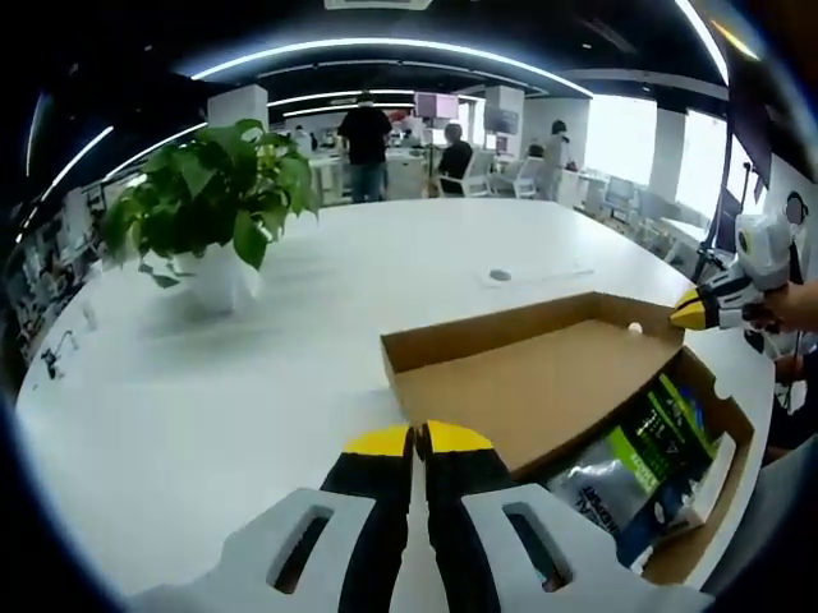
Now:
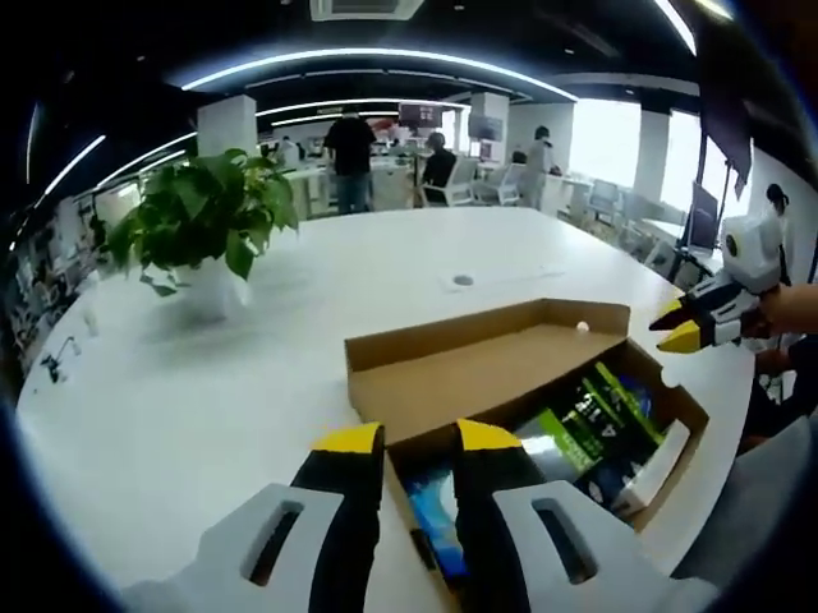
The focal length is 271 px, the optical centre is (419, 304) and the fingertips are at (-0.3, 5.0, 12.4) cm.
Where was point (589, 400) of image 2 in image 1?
[654, 415]
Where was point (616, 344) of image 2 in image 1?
[675, 353]
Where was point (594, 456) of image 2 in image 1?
[660, 476]
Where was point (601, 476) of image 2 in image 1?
[664, 496]
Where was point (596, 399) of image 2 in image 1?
[660, 413]
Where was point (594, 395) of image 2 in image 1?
[659, 409]
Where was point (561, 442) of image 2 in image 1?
[630, 463]
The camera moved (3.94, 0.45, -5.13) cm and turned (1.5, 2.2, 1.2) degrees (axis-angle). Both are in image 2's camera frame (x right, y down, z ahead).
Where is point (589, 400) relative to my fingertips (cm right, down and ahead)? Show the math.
Match in image 1: (654, 415)
Lens distortion: too large to triangulate
Depth ≈ 21.1 cm
Right of the camera ≈ 16.4 cm
Down from the camera ≈ 9.3 cm
From the fingertips = (right, down, depth) − fingertips = (16.4, 9.3, 21.1) − (-0.3, 5.0, 12.4) = (16.7, 4.3, 8.7) cm
Is that point where the fingertips would close? no
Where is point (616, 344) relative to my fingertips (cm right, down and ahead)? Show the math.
Match in image 1: (675, 353)
Lens distortion: too large to triangulate
Depth ≈ 23.9 cm
Right of the camera ≈ 21.9 cm
Down from the camera ≈ 4.4 cm
From the fingertips = (right, down, depth) − fingertips = (21.9, 4.4, 23.9) − (-0.3, 5.0, 12.4) = (22.2, -0.6, 11.5) cm
Is that point where the fingertips would close? no
